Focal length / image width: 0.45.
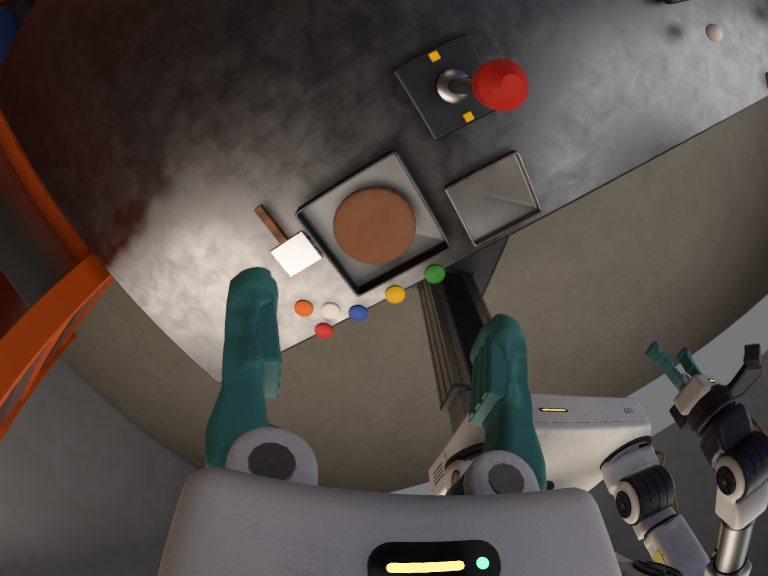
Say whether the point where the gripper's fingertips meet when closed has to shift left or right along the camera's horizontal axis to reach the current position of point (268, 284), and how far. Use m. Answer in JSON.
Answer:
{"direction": "left", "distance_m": 0.035}

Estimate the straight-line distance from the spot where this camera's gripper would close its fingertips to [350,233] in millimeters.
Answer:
539

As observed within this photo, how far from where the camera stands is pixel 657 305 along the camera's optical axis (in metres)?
1.89

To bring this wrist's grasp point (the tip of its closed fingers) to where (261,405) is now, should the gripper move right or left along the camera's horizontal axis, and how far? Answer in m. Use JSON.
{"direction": "left", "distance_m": 0.026}

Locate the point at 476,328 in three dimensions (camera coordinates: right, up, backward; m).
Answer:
(0.303, -0.133, -1.098)

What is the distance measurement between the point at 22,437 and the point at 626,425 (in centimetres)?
343.0

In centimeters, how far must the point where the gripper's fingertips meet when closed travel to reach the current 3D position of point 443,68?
53.4

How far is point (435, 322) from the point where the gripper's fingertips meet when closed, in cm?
101.1

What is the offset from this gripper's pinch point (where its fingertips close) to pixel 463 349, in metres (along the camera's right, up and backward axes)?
(0.235, -0.171, -0.864)

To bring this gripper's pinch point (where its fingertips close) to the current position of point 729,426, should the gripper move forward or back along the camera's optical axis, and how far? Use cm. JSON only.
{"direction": "forward", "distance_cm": 9.5}

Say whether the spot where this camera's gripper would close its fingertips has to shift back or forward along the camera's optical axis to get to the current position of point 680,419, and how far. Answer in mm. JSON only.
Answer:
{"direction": "forward", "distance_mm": 173}

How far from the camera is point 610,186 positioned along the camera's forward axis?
4.777ft

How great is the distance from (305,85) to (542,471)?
2.047 feet

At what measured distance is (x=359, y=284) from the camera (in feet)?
2.40

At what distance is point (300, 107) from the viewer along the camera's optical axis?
21.23 inches

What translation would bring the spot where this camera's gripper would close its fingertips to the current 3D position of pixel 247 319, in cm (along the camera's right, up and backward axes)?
(-3.7, 0.1, 3.1)

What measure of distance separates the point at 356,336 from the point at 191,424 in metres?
1.77

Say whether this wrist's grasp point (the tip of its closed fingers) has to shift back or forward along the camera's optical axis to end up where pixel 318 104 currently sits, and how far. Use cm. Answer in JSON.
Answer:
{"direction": "forward", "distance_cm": 41.6}

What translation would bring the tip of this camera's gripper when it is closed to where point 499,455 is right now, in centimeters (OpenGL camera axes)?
(2.8, -2.9, 5.2)

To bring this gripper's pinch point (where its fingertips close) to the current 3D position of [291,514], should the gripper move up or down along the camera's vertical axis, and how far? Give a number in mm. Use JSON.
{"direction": "down", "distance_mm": 20}
